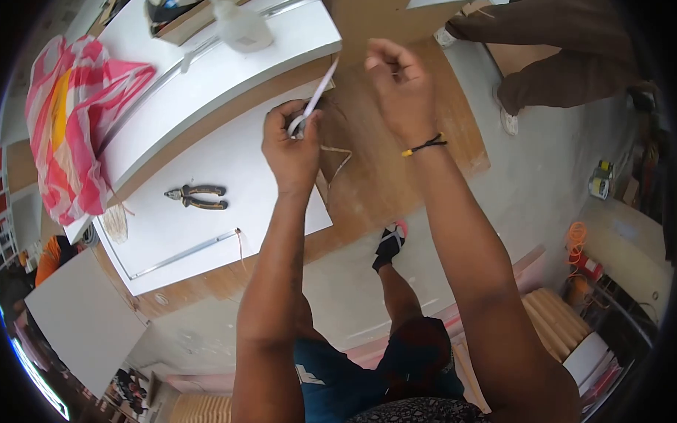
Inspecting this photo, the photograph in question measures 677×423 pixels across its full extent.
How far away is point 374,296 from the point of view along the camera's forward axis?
3.716 ft

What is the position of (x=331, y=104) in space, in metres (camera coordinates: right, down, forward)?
(-0.023, -0.395, 0.771)

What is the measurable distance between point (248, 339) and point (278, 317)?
5.3 centimetres

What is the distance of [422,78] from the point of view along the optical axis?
0.205m

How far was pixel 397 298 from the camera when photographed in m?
0.743

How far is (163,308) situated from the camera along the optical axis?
3.606 ft

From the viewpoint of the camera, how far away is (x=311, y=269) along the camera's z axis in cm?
95.9

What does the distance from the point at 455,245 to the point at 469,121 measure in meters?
0.740

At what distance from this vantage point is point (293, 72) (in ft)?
1.235

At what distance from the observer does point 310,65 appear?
373 millimetres

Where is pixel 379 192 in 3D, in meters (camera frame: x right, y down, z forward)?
(0.155, -0.072, 0.852)

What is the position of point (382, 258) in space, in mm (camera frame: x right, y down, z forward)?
(194, 205, 971)

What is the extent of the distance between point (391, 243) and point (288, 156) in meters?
0.794

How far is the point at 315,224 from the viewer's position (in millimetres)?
515

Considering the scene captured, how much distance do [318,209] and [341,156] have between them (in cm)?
37.2

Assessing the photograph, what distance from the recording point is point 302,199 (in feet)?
1.016

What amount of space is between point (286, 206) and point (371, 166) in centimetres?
57.0

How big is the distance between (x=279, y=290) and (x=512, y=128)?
1199mm
